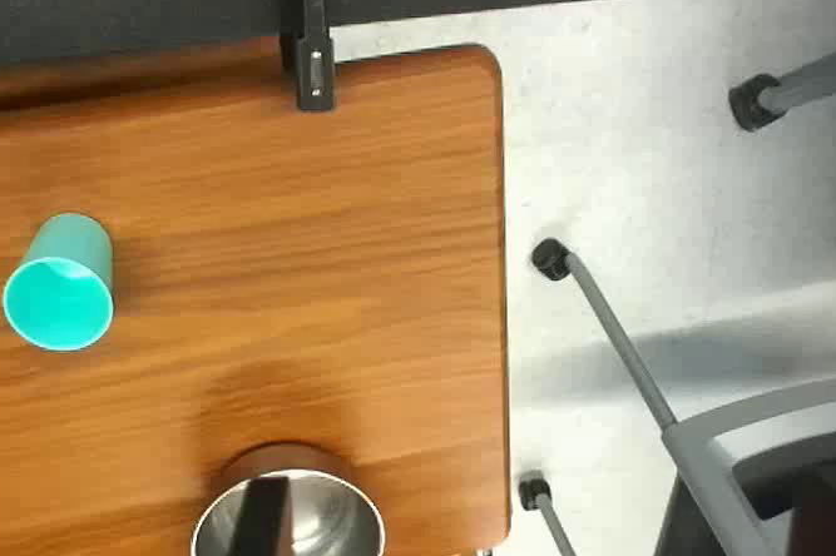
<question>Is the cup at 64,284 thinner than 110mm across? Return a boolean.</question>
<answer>True</answer>
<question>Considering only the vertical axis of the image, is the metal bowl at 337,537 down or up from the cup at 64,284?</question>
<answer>Down</answer>
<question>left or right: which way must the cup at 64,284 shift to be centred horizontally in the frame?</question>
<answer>Right</answer>
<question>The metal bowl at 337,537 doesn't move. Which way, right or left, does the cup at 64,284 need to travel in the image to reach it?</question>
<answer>Right</answer>
